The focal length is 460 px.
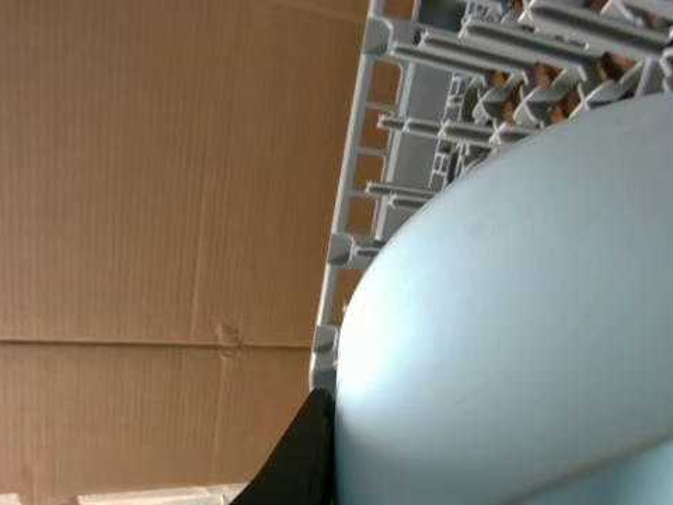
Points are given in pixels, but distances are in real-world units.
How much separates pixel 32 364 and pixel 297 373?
11.60 inches

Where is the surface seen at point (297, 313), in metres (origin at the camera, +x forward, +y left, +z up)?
(0.557, 0.047, -0.074)

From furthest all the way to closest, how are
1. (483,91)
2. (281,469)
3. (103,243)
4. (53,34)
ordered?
(103,243)
(53,34)
(483,91)
(281,469)

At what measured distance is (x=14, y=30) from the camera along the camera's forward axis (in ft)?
1.33

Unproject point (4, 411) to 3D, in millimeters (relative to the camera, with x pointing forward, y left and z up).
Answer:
(503, 364, -175)

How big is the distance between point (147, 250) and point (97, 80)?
0.565 feet

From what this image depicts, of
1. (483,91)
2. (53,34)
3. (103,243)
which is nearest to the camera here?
(483,91)

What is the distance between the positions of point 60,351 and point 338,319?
1.012 feet

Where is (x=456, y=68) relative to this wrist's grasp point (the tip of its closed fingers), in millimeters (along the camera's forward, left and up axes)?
(258, -93, 178)

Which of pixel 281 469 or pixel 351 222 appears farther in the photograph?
pixel 351 222

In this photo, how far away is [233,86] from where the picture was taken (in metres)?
0.46

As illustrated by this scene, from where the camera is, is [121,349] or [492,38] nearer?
[492,38]

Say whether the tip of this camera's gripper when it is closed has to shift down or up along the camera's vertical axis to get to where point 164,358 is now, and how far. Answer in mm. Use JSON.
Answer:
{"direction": "down", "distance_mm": 89}

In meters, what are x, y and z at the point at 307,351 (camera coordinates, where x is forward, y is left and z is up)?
(0.576, 0.036, -0.125)

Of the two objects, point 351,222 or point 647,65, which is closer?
point 647,65

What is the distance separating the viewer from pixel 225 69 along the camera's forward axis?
1.499ft

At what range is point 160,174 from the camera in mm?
471

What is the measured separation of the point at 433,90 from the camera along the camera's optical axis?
0.40 m

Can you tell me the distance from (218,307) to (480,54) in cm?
38.1

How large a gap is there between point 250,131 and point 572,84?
1.033 feet

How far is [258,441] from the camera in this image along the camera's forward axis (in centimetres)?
59.9

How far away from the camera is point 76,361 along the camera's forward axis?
508 mm

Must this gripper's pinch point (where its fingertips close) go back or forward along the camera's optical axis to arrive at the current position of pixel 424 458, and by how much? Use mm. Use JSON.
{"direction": "back", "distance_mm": 30}

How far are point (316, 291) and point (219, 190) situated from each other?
164 mm

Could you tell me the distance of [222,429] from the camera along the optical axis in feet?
1.90

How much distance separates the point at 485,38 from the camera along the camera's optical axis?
0.793 ft

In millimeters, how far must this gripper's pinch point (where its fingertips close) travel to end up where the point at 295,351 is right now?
488
